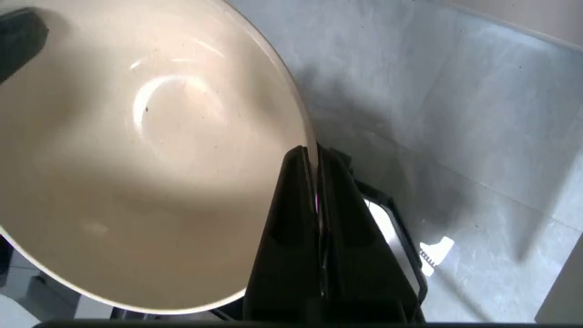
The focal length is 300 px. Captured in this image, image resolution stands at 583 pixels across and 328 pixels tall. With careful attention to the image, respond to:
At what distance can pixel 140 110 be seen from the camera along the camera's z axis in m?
0.182

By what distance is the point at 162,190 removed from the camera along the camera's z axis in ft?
0.622

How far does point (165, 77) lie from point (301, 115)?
9.5cm

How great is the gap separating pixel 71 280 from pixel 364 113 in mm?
579

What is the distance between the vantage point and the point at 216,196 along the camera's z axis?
188mm

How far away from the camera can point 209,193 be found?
0.620ft

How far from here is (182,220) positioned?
0.185 m

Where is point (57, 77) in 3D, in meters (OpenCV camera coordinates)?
(-0.121, -0.044, 0.156)

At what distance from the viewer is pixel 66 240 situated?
0.157 meters

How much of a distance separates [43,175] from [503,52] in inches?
25.87

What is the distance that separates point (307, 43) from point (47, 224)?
59.6cm

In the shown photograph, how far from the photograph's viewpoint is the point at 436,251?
64.0cm

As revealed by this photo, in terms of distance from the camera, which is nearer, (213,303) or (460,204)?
(213,303)

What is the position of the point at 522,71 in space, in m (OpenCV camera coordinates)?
(0.408, -0.160, 0.519)

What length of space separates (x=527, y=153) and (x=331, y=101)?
1.251 feet

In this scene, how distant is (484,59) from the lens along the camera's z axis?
1.761 feet

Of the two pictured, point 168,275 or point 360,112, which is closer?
point 168,275

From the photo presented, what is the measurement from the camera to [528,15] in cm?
39.9

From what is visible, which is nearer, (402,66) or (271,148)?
(271,148)

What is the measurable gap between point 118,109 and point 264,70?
3.89 inches

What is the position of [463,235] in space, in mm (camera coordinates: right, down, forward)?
(358, 150, 613)
